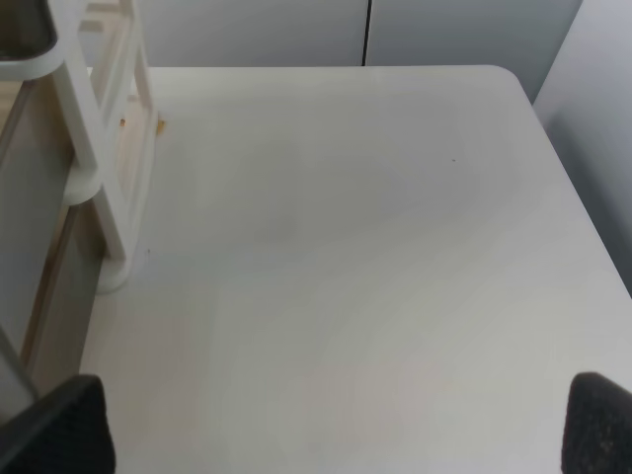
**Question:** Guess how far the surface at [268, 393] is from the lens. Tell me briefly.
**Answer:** The surface at [268, 393] sits about 404 mm away.

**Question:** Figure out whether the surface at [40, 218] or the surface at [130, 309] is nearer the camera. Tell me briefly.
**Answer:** The surface at [40, 218] is closer to the camera.

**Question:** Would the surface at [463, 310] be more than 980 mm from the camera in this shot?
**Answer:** Nope.

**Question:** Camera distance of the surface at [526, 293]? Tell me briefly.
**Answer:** It's roughly 474 mm from the lens.

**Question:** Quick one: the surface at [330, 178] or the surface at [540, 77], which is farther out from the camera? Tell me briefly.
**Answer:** The surface at [540, 77] is more distant.

